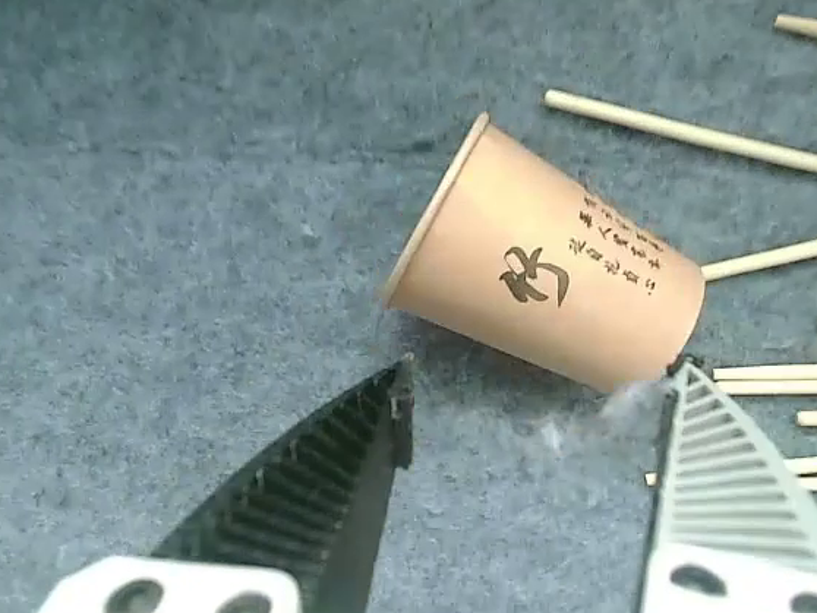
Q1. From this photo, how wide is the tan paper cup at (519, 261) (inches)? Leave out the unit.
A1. 2.2

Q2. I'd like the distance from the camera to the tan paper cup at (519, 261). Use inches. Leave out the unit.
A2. 7.6

